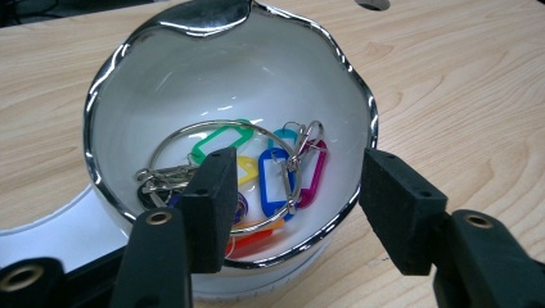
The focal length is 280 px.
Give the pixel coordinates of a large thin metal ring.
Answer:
(257, 173)

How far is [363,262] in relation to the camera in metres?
0.182

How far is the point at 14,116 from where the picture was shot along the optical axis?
219 mm

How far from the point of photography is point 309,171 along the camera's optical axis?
172 millimetres

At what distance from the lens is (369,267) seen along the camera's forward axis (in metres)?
0.181

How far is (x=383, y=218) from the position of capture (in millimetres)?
87

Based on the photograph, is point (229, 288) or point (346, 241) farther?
point (346, 241)

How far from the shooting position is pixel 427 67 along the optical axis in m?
0.302

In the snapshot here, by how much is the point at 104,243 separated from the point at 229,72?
0.412ft

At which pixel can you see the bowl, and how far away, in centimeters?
(109,77), 10.8 centimeters

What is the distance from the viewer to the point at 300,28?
0.147 m

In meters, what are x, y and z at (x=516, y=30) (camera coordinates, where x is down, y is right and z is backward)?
(-0.163, 0.318, -0.363)

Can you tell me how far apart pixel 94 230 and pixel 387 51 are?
0.319 m

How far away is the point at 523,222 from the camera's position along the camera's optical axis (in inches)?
8.21

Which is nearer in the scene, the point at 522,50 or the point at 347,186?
the point at 347,186

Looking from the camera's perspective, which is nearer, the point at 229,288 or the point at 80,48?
the point at 229,288

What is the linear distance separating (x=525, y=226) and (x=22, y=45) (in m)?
0.457

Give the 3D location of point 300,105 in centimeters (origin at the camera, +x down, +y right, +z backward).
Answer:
(-3.2, 1.8, -18.4)

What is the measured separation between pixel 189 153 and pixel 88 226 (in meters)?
0.073
